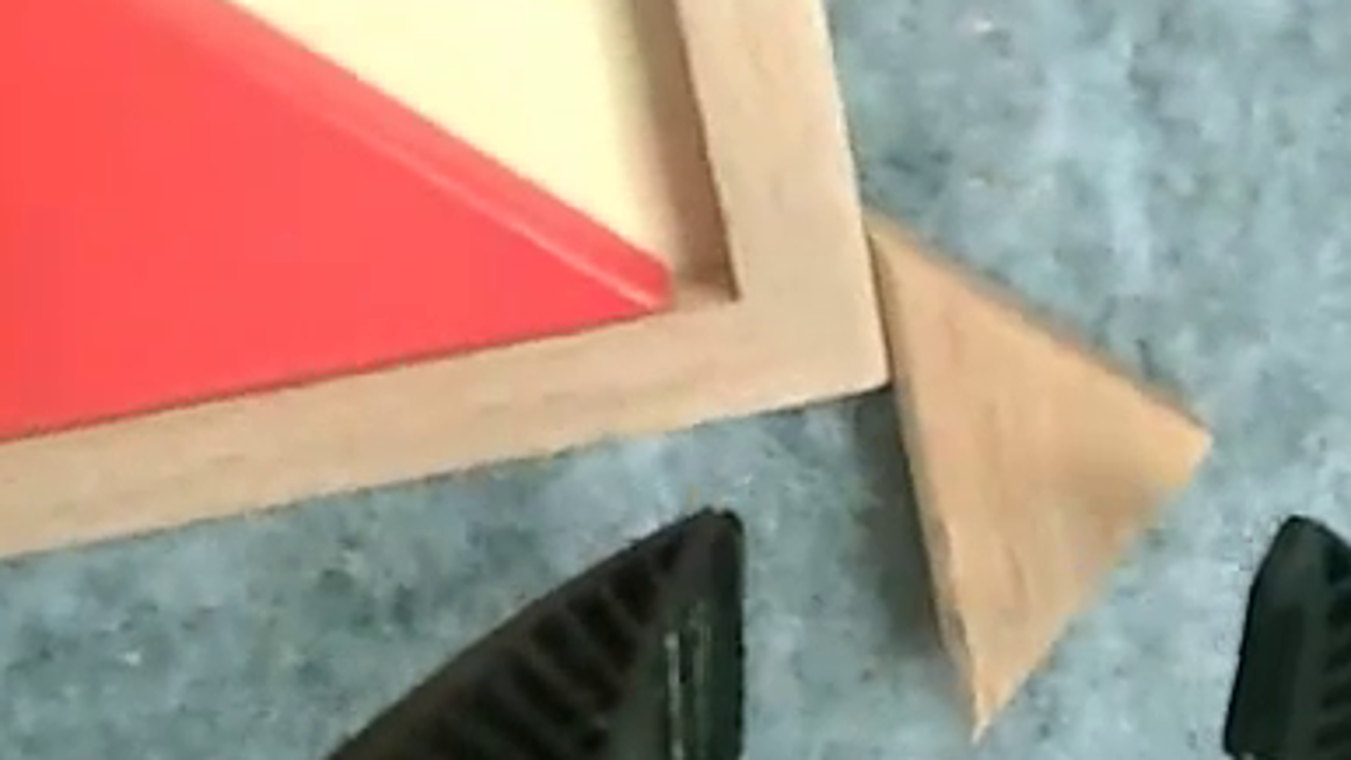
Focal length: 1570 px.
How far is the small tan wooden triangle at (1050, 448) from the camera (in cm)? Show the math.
Physical size ≈ 2.4 cm
Endpoints: (912, 477), (1196, 419)
Size in pixels = √((1196 − 912)² + (477 − 419)²) = 290 px
Distance = focal length × physical size / size in pixels = 1570 × 2.4 / 290 = 13.0 cm
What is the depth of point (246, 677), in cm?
13.7
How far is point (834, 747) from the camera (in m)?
0.144
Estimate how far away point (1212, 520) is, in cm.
14.0
